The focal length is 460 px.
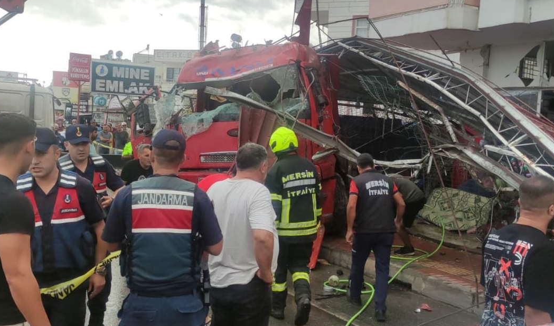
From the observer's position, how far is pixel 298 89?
689cm

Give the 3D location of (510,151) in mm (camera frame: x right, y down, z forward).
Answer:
(2614, -131, 5206)

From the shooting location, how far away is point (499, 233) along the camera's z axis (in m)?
2.60

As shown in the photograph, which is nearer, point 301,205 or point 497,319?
point 497,319

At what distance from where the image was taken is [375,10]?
36.8 ft

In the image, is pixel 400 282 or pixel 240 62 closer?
pixel 400 282

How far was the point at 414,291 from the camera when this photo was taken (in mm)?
5690

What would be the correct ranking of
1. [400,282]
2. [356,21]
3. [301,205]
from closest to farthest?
[301,205] < [400,282] < [356,21]

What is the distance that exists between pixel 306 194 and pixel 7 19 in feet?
27.5

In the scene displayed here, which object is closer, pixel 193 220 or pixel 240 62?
pixel 193 220

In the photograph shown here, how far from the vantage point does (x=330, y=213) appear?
6.87 metres

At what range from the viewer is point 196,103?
28.0 feet

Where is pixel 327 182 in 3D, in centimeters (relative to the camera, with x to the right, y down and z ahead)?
(74, 28, 679)

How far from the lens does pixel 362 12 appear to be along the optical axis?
69.3 ft

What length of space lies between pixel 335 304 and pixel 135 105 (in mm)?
6037

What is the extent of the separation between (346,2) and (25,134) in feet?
69.2

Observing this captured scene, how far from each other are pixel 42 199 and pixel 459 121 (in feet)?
18.4

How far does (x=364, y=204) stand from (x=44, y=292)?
3.24m

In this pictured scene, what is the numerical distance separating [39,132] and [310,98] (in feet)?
14.3

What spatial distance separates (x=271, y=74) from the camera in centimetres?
703

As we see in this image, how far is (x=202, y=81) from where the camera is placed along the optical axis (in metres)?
7.83

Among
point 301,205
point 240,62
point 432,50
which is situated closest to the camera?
point 301,205

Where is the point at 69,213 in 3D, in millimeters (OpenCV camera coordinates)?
(-1323, 320, 2877)
